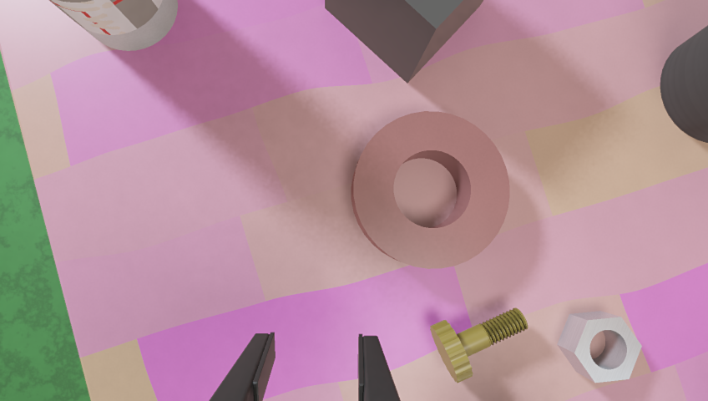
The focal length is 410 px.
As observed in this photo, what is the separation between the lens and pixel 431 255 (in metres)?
0.17

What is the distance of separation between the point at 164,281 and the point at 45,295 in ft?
3.21

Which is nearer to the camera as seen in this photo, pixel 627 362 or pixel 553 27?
pixel 627 362

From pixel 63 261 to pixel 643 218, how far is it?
259mm

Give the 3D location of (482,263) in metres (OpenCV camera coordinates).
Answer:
(0.058, 0.028, 0.187)

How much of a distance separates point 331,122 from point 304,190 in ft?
0.11

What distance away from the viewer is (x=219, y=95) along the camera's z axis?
18.5 centimetres

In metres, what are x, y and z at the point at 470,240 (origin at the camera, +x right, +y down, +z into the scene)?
(0.047, 0.016, 0.168)

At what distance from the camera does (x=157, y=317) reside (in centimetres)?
17.6

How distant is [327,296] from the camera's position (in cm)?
18.1

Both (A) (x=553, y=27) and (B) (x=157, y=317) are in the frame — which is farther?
(A) (x=553, y=27)

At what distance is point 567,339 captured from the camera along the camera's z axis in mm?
180

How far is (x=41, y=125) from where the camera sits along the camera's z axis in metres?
0.18

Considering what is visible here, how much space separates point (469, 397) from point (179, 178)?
0.16 metres

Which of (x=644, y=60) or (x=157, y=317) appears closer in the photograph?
(x=157, y=317)

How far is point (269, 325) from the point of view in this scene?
0.587ft

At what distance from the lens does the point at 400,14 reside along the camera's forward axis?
14.8 cm
